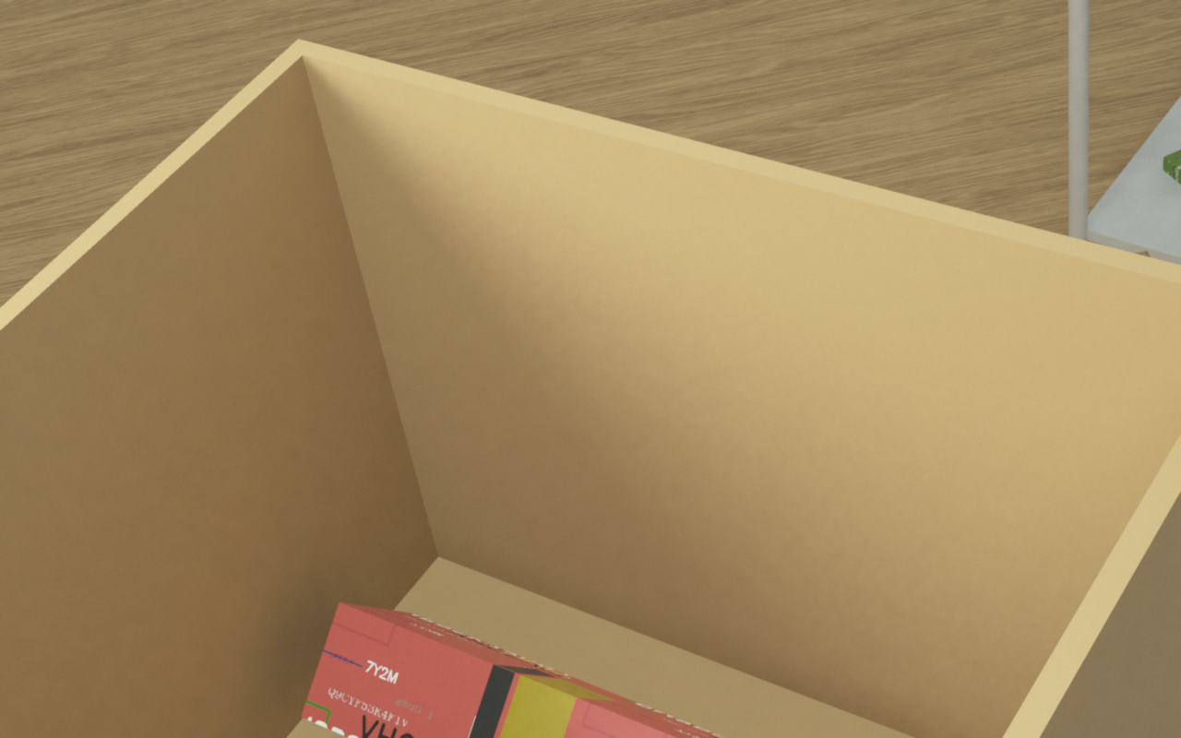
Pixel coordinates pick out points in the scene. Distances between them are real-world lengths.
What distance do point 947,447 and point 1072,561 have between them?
0.154ft

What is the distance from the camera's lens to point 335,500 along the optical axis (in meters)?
0.750

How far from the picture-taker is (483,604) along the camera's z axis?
796 millimetres

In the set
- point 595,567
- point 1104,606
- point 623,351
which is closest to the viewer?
point 1104,606

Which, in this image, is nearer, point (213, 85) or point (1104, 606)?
point (1104, 606)

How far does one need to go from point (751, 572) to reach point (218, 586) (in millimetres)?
166

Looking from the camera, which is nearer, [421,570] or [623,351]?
[623,351]

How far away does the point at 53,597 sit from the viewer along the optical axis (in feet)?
2.109

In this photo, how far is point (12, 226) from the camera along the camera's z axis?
2.419 m

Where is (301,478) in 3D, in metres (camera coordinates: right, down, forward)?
(-0.092, 0.035, 0.730)

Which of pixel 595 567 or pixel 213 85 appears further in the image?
pixel 213 85

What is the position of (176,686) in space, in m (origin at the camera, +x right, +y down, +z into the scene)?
(-0.127, 0.098, 0.704)

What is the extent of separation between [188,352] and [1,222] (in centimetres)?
184.0

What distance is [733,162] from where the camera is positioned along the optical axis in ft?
1.982

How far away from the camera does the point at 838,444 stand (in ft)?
2.143

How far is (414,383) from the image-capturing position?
2.467 ft

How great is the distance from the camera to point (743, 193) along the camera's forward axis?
0.607 m

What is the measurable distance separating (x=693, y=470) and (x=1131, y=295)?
0.182m

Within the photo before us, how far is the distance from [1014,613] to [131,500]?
25.7 centimetres

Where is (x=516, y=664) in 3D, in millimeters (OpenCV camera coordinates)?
(-23, 93, 716)

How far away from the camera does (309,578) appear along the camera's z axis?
0.750 meters

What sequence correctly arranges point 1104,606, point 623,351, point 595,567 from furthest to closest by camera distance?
point 595,567 → point 623,351 → point 1104,606

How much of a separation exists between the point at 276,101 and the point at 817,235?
0.170m
